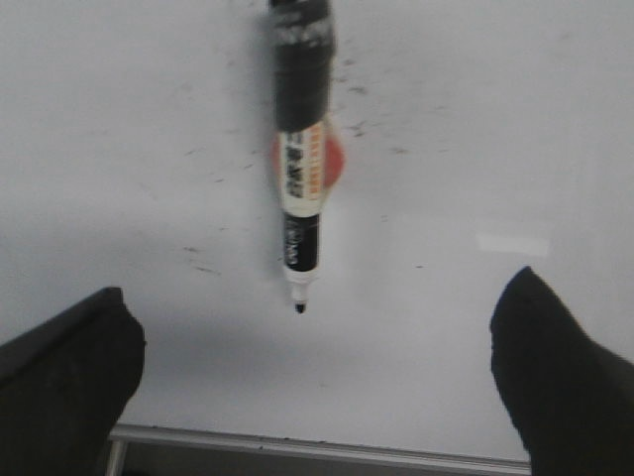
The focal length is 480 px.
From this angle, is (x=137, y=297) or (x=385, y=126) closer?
(x=385, y=126)

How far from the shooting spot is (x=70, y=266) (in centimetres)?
24.6

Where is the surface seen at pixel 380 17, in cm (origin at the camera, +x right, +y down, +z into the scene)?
(2.2, -7.0, 17.1)

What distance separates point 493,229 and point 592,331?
0.275 feet

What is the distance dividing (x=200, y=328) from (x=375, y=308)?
0.096m

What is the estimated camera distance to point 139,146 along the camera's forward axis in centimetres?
20.5

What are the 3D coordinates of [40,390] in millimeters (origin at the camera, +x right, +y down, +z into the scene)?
(-41, 26, 72)

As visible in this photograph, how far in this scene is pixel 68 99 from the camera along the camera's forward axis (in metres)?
0.196

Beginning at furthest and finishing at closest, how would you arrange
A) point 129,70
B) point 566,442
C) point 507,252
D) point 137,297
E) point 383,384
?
1. point 383,384
2. point 137,297
3. point 507,252
4. point 129,70
5. point 566,442

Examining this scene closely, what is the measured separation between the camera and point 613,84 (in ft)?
0.585

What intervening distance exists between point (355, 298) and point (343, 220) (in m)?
0.048

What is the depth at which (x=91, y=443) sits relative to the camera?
0.287 ft

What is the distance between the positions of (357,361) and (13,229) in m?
0.187

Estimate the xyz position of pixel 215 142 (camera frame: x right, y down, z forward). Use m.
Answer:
(-0.043, -0.031, 0.202)

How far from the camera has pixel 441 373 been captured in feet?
0.892

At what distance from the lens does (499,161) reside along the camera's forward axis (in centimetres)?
19.8

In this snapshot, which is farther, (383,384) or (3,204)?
(383,384)

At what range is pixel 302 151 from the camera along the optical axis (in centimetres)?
17.1

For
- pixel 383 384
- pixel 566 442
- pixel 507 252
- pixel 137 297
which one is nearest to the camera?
pixel 566 442

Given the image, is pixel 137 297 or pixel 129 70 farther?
pixel 137 297

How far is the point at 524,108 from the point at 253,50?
105 mm

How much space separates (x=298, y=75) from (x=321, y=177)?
0.041 metres

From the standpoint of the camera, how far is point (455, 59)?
17.7 centimetres
